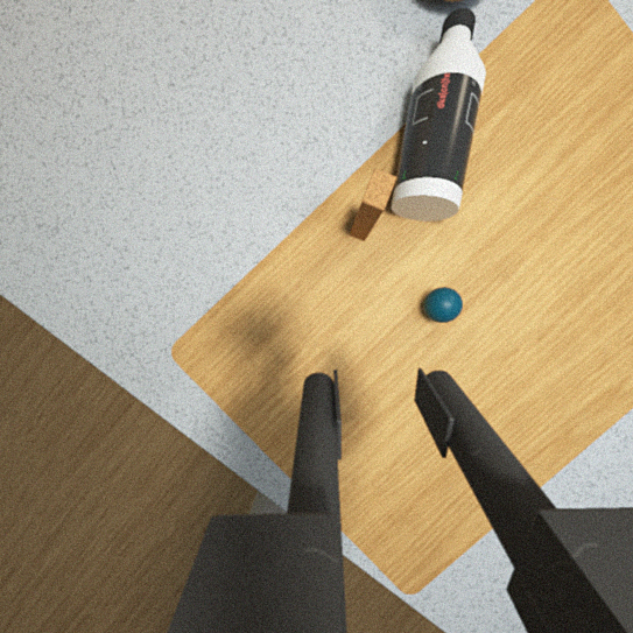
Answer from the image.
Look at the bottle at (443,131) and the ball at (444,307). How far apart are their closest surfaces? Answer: around 72mm
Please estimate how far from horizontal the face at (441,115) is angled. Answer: around 17°
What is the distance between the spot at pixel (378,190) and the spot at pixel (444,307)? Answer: around 135mm
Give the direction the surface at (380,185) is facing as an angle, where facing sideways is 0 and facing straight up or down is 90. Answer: around 90°
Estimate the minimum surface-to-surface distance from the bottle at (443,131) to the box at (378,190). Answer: around 14mm
